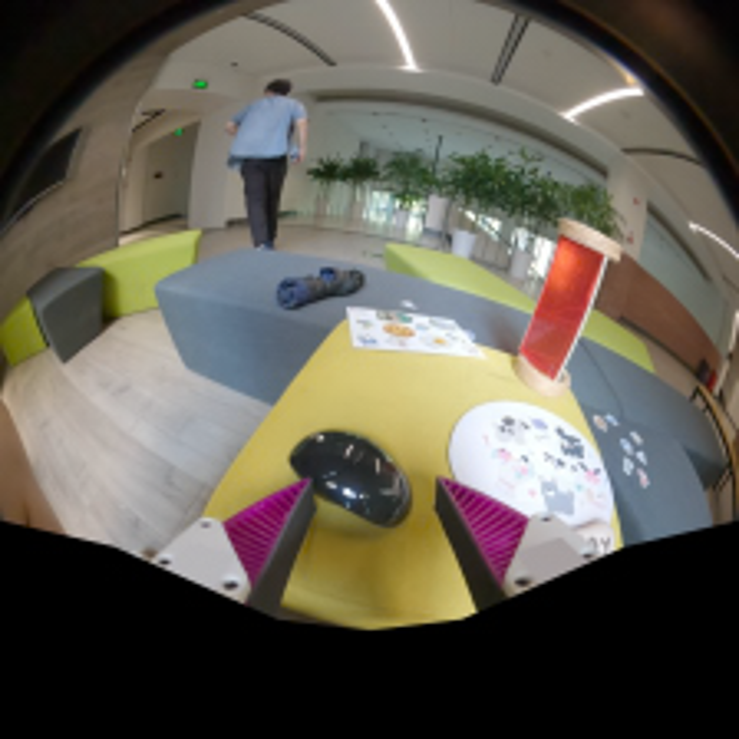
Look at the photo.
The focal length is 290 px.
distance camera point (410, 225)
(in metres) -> 5.339
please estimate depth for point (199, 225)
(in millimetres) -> 3979
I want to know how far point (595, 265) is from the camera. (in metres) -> 0.266
